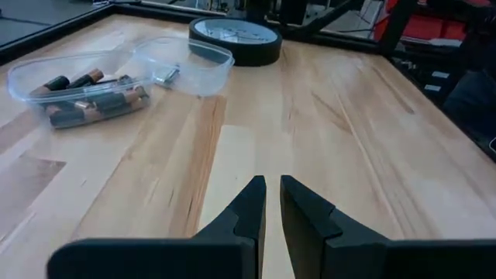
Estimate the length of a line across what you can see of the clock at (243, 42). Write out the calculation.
True span ≈ 17.9 cm
Opposite edges: (189, 33), (279, 49)
Apparent span = √((279 - 189)² + (49 - 33)²) = 91 px
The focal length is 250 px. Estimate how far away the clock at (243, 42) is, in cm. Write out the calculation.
Distance from the camera = focal length · true span / apparent span = 250 · 17.9 / 91 = 49.2 cm
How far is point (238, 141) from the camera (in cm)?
29.6
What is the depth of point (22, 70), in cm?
35.8
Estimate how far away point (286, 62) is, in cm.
51.4
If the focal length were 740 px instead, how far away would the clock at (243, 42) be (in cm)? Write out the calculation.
Distance from the camera = focal length · true span / apparent span = 740 · 17.9 / 91 = 145.6 cm
